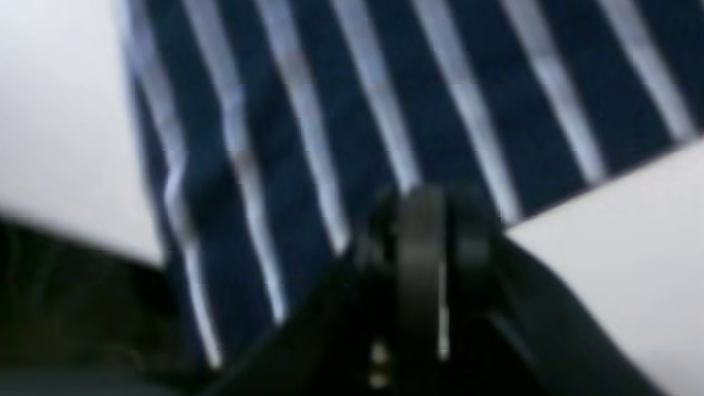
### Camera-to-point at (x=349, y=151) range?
approx. 197 millimetres

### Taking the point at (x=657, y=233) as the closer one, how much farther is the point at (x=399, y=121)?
approx. 42 millimetres

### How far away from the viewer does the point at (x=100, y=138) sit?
approx. 241 millimetres

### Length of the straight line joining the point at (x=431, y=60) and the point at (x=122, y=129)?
approx. 124 millimetres

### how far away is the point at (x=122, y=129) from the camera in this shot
approx. 238 millimetres

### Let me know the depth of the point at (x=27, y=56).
approx. 264 millimetres

